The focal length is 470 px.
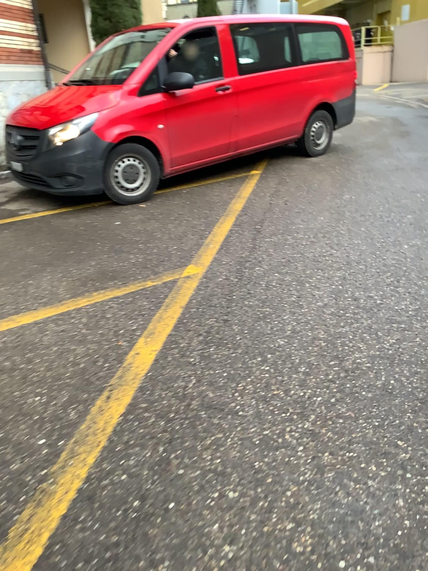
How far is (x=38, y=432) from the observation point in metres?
1.91

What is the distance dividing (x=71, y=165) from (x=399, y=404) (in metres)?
3.91

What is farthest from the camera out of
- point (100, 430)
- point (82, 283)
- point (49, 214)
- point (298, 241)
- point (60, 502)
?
point (49, 214)

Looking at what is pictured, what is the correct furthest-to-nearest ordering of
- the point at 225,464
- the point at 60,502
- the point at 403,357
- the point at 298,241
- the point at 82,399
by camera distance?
the point at 298,241 → the point at 403,357 → the point at 82,399 → the point at 225,464 → the point at 60,502

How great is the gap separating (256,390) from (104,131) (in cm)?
370

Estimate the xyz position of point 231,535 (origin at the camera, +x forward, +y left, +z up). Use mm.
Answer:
(1442, -58, -783)

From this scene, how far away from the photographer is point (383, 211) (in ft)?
14.7

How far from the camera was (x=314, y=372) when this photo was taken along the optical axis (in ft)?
7.19

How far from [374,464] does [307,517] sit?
0.34m

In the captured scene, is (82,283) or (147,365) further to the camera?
(82,283)

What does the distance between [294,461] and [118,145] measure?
403 cm

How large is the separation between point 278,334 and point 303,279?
0.74 meters

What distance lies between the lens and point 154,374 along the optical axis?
7.35 feet

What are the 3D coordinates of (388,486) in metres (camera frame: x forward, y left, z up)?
(1.59, -0.59, -0.70)

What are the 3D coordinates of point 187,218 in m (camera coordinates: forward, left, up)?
(4.55, 0.25, 0.59)

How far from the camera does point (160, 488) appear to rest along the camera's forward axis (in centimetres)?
162

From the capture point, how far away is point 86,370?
229cm

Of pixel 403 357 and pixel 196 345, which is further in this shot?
pixel 196 345

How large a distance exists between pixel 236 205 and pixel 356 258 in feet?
5.85

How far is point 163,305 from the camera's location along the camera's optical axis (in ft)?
9.47

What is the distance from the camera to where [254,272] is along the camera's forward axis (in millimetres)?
3279

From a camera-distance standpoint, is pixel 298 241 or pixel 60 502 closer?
pixel 60 502

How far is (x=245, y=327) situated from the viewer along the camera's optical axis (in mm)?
2592
